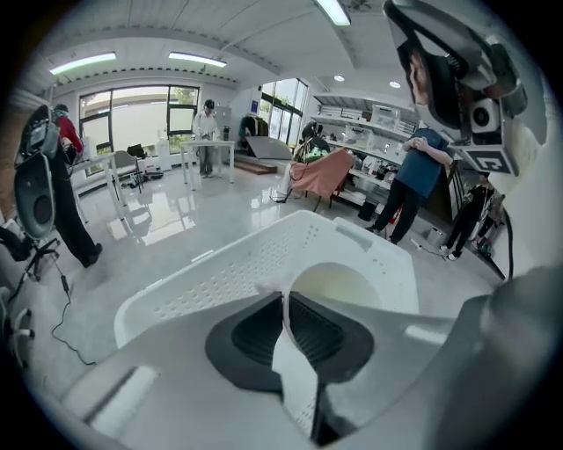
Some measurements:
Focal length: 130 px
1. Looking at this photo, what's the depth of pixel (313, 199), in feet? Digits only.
7.7
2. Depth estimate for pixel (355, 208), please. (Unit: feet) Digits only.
7.6
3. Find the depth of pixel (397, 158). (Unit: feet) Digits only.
5.0
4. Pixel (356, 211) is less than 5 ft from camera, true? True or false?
False
